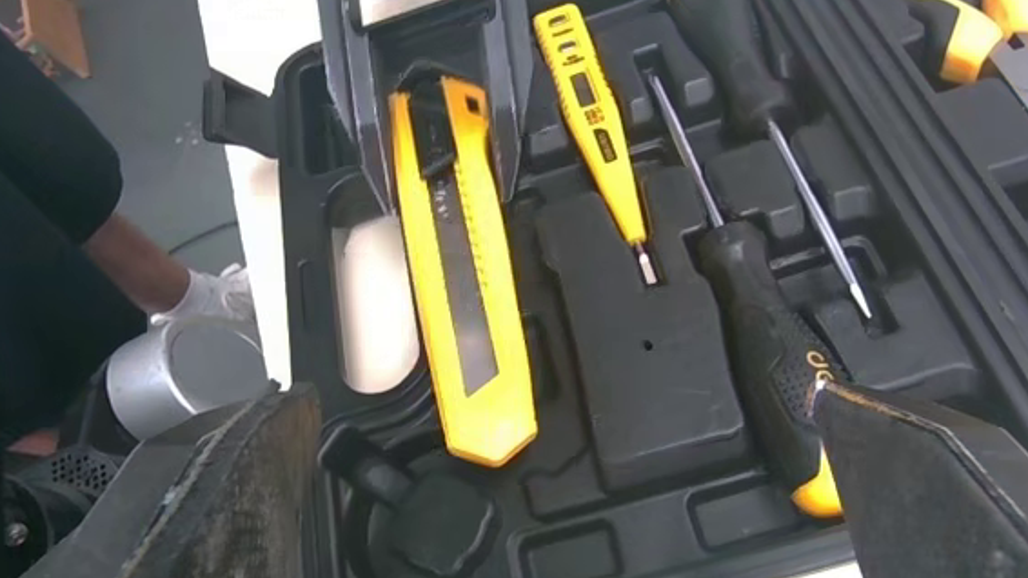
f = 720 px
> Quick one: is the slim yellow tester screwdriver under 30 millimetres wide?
yes
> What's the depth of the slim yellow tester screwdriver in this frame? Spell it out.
two hundred forty-five millimetres
